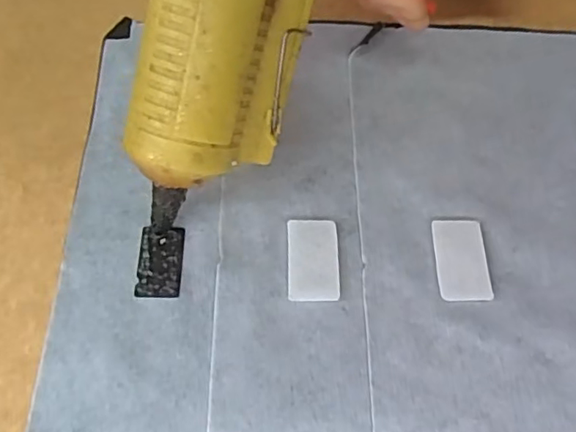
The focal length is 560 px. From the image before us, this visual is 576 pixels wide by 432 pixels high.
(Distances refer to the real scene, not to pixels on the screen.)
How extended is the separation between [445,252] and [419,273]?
0.041 ft

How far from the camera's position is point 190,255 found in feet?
0.697

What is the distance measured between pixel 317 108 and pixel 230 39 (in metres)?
0.083

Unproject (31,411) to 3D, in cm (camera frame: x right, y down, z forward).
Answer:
(-8.3, 6.3, 18.2)

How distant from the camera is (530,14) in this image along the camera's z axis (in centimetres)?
28.7

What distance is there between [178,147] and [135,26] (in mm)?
115

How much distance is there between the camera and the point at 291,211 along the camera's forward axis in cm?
22.3

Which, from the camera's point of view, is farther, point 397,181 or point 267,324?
point 397,181

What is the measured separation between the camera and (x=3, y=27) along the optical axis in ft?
0.875

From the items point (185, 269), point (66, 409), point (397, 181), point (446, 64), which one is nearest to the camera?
point (66, 409)

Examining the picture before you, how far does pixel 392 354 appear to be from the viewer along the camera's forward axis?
0.196 m

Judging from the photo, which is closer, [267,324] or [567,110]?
[267,324]

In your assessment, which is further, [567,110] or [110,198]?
[567,110]

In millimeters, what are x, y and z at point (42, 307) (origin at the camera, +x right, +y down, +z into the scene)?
(-87, 33, 201)

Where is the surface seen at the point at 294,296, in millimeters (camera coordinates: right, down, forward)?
(2, 29, 202)

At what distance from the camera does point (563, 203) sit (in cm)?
22.5

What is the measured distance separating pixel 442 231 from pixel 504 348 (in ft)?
0.156

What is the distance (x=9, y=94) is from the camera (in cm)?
24.7

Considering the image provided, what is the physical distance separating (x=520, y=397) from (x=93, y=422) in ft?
0.463

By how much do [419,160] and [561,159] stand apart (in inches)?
2.38

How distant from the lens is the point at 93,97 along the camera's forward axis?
0.249 meters

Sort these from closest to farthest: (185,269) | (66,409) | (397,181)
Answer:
(66,409) → (185,269) → (397,181)

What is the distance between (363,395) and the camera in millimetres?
190
